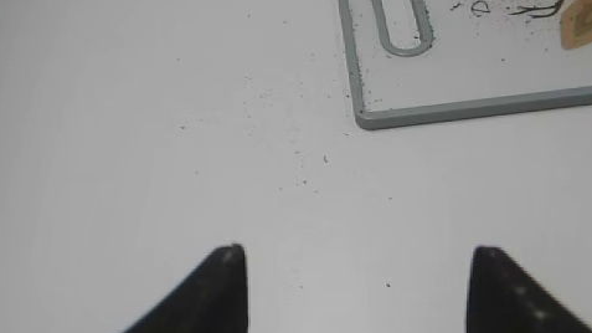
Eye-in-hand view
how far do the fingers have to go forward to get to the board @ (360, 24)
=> Looks like 37 centimetres.
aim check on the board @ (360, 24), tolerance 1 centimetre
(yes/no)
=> No
